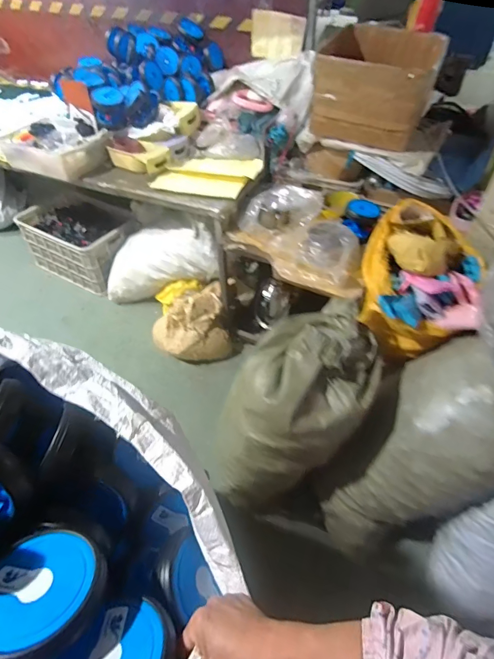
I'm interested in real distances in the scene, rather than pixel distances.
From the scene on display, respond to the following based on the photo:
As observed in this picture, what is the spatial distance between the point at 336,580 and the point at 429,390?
69.3cm

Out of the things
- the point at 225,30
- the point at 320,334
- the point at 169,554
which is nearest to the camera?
the point at 169,554

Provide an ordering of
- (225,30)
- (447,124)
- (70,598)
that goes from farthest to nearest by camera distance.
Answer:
1. (225,30)
2. (447,124)
3. (70,598)

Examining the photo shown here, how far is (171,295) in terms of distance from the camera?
6.137ft

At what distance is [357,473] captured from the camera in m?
1.274

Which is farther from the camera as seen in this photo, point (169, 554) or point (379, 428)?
point (379, 428)

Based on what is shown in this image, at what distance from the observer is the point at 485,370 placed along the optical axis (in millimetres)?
952

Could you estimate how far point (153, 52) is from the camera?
72.79 inches

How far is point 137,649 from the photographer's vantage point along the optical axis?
1.269ft

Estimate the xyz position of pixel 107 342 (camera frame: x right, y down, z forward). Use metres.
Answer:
(-0.747, 0.070, 2.069)

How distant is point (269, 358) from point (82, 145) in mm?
1286

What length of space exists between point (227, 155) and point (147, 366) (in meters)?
1.026

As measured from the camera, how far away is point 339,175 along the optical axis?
5.184 ft

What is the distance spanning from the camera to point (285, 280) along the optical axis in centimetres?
134.7

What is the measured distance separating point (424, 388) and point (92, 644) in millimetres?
914

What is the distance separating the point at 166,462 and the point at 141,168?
4.744 feet

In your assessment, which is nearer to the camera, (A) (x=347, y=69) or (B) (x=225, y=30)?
(A) (x=347, y=69)

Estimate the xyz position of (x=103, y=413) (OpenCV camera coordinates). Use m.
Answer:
(-0.192, 0.113, 0.516)

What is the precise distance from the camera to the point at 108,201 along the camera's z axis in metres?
2.358

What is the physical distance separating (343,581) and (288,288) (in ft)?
3.642

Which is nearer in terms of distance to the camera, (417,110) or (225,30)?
(417,110)

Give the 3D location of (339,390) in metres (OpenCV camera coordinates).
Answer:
(0.240, 0.159, 1.004)

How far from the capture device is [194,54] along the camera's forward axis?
79.33 inches
